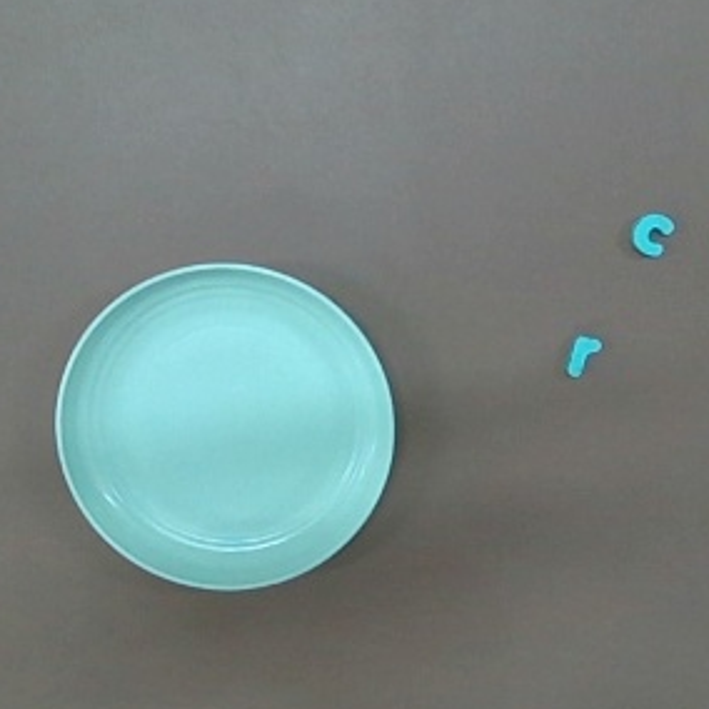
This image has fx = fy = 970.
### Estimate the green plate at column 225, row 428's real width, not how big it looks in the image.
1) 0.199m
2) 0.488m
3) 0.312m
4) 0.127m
1) 0.199m

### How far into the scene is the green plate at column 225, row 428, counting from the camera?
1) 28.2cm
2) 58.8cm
2) 58.8cm

